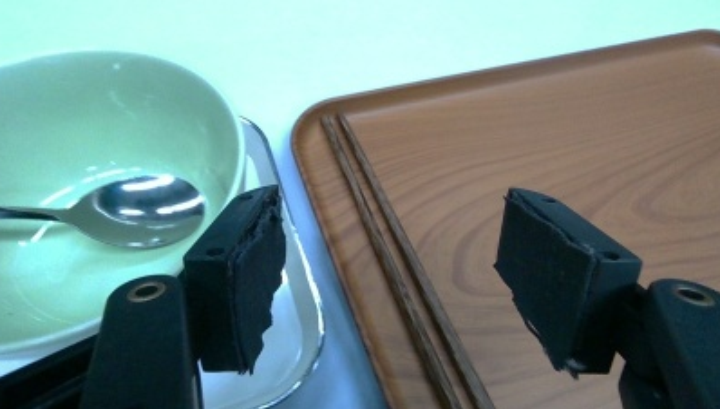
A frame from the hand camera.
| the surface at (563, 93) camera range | 270mm |
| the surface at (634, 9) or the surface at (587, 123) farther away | the surface at (634, 9) |
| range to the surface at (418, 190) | 213mm |
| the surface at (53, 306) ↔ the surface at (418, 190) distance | 171mm |
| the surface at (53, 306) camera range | 153mm |
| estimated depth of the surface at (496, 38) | 303mm |
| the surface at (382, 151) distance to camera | 226mm |
